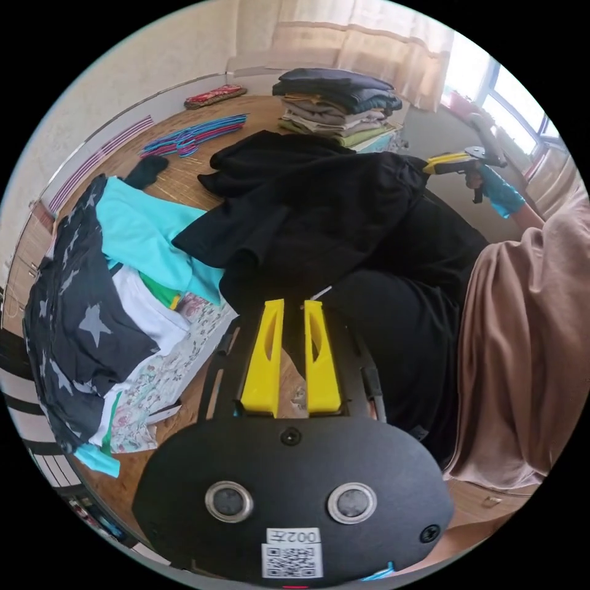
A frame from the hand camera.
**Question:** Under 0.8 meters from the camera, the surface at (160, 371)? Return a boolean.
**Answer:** True

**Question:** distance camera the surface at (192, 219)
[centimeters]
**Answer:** 29.4

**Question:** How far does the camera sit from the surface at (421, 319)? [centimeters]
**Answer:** 19.7

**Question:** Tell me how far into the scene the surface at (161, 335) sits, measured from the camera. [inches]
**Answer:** 9.7

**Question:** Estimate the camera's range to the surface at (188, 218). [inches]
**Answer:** 11.6

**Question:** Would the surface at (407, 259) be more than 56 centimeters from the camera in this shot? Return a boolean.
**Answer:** False

